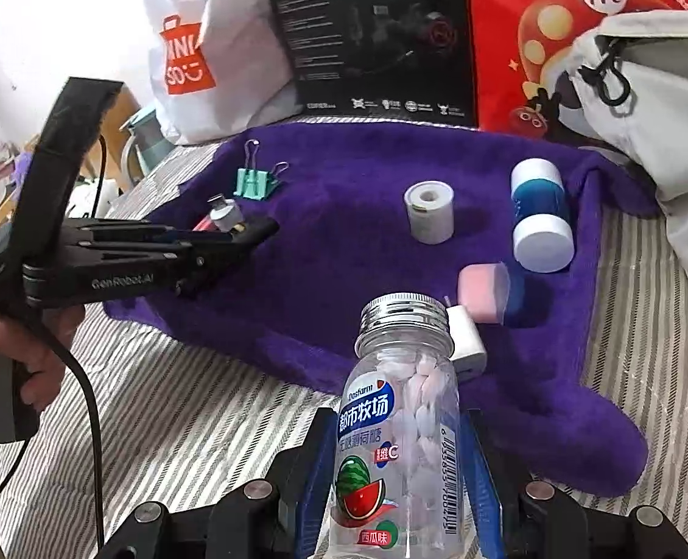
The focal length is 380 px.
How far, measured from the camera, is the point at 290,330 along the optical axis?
0.739 feet

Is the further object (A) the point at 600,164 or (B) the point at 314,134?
(B) the point at 314,134

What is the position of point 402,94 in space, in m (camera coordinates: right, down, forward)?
(0.052, -0.189, 0.345)

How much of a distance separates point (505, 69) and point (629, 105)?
0.129 m

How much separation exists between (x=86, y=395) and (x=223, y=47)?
1.179 feet

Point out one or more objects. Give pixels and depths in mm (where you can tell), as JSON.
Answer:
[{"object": "tape roll", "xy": [428, 210], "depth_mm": 217}, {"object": "clear candy bottle", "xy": [401, 439]}, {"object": "blue-and-white container", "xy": [538, 214], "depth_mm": 188}]

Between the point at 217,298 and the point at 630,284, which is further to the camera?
the point at 217,298

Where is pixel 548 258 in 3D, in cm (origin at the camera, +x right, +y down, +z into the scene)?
(11.5, -1.4, 19.0)

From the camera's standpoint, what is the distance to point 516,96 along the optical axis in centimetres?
26.1

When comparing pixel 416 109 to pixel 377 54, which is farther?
pixel 416 109

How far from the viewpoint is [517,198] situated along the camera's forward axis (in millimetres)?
208

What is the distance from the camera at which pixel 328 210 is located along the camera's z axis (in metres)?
0.287

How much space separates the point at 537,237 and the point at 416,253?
0.260ft

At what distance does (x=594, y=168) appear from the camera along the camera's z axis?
20.0 centimetres

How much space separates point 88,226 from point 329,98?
0.966 feet

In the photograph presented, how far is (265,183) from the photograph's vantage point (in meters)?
0.318

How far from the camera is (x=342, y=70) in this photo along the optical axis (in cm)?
35.6

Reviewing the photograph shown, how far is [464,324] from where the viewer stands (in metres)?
0.166
